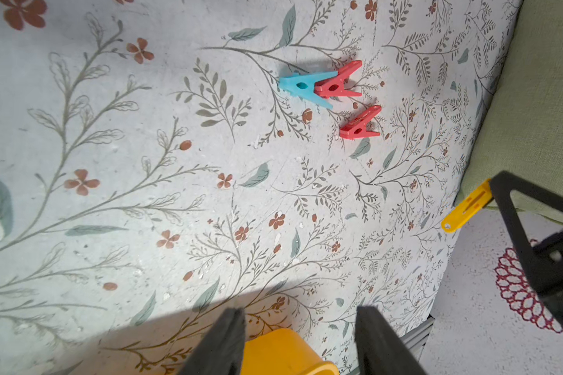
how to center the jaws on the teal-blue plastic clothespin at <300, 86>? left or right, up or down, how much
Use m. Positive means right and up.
(-0.005, 0.051)
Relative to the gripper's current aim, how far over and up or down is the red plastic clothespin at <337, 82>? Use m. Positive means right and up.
(0.027, 0.051)
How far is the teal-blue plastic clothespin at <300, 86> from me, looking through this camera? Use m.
0.210
